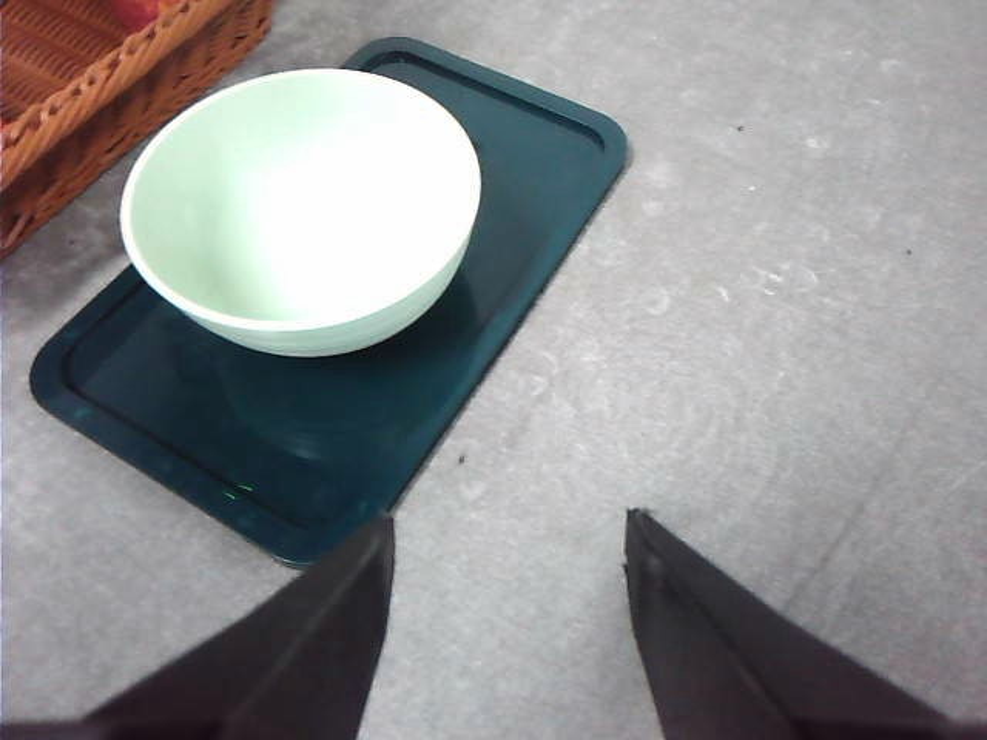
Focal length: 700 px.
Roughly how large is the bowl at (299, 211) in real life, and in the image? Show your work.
True span ≈ 12.8 cm
Edges: (121, 212), (475, 212)
Span in pixels = 475 - 121 = 354 px
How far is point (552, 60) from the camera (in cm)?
40.0
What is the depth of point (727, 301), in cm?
32.1
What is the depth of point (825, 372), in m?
0.30
